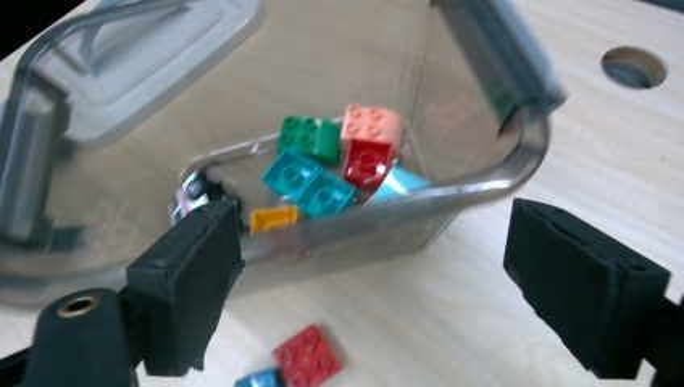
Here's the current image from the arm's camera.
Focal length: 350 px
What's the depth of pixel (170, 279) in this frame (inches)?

2.5 inches

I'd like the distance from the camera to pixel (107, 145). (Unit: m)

0.279 meters

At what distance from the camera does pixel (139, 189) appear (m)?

0.296 meters

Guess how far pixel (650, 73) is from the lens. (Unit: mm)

309 millimeters

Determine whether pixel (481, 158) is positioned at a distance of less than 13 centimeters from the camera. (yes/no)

no

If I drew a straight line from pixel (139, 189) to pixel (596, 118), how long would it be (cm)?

38.4 centimeters

